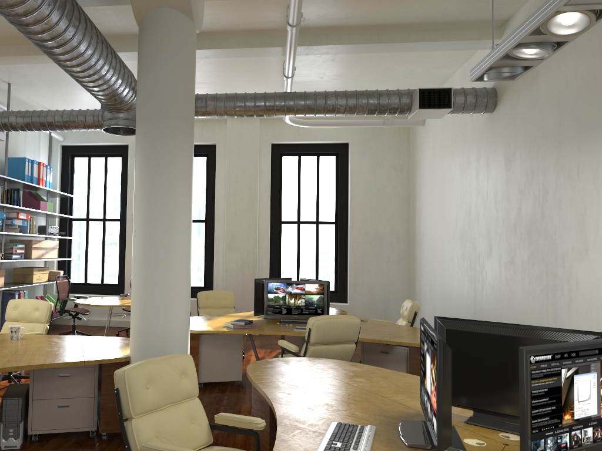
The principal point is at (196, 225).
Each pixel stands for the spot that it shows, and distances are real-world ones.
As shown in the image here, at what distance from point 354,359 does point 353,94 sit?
13.5 feet

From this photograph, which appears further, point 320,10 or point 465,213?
point 465,213

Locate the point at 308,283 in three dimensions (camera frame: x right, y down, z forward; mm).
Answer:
(1447, 752, 6767)

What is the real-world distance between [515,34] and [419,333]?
13.0 ft

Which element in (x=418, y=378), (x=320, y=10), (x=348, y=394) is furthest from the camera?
(x=320, y=10)

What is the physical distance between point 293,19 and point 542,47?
2698 mm

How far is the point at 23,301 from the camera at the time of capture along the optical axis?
638cm

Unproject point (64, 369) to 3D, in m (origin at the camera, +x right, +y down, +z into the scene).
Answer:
(-1.14, 1.24, 4.49)

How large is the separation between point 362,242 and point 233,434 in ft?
22.0

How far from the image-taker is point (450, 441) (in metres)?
2.31

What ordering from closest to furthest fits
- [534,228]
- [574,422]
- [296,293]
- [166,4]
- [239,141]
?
[574,422] < [166,4] < [534,228] < [296,293] < [239,141]

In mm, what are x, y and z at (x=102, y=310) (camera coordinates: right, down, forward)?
(-2025, 1838, 11202)

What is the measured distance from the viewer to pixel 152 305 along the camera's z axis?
4309 millimetres

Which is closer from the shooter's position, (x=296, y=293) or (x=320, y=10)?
(x=320, y=10)

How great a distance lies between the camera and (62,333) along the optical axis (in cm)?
947

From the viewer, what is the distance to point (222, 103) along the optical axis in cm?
687

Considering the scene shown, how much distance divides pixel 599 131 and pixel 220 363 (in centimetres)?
442

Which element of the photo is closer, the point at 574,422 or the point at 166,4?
the point at 574,422

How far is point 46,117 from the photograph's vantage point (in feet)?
25.9

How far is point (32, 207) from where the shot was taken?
9.81m

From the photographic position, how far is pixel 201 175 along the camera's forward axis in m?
17.9

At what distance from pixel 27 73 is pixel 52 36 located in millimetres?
4517

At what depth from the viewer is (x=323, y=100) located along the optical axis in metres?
6.68
